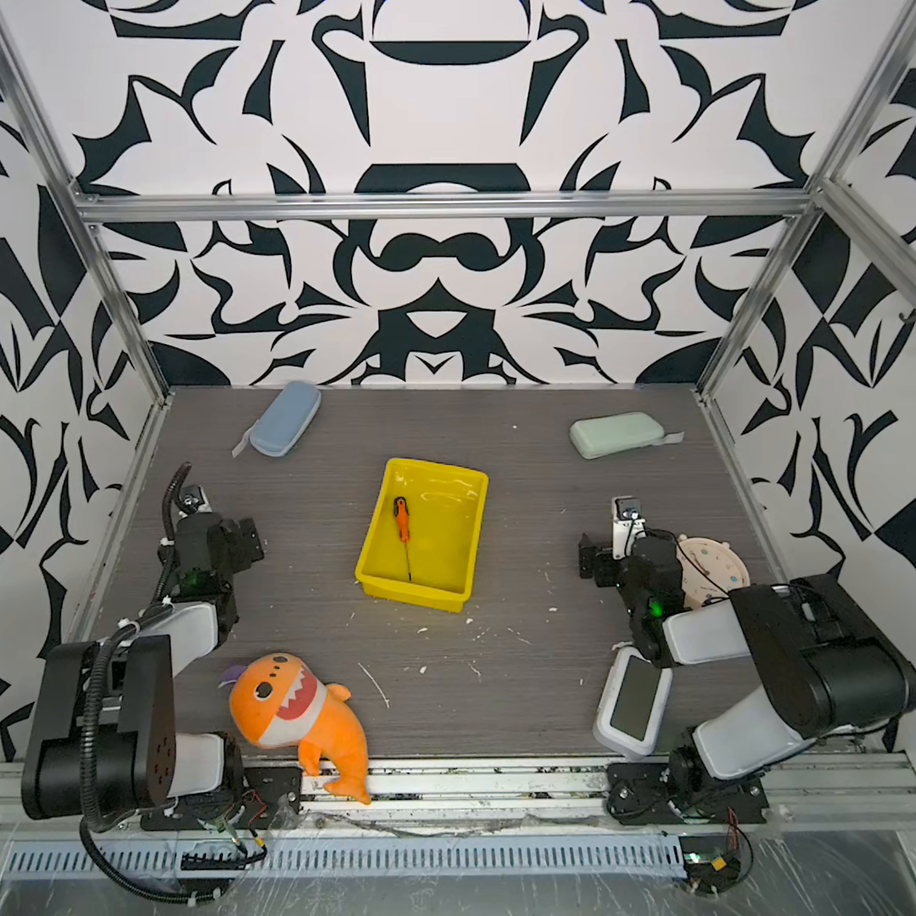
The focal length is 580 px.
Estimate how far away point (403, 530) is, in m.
0.99
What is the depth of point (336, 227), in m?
1.00
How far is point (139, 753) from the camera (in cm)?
43.1
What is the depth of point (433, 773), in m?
0.78
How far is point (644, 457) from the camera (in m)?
1.12
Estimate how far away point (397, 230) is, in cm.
101.7
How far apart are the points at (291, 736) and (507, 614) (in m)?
0.37
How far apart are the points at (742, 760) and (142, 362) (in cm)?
117.9
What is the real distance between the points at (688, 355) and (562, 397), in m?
0.27
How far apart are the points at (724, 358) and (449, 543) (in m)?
0.70
